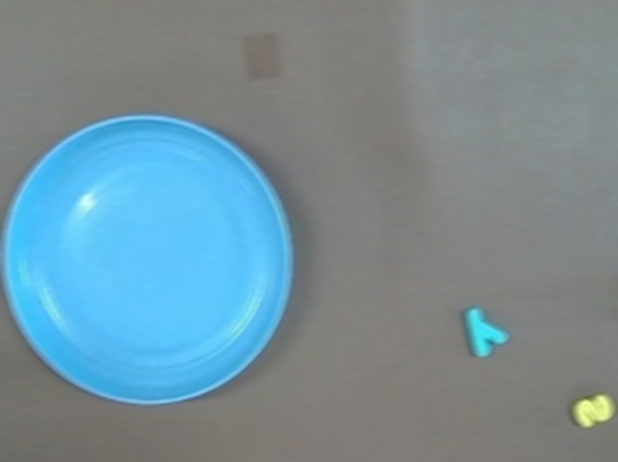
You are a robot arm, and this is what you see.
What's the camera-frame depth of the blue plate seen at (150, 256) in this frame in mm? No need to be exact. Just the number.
578
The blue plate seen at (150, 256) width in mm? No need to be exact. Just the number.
199
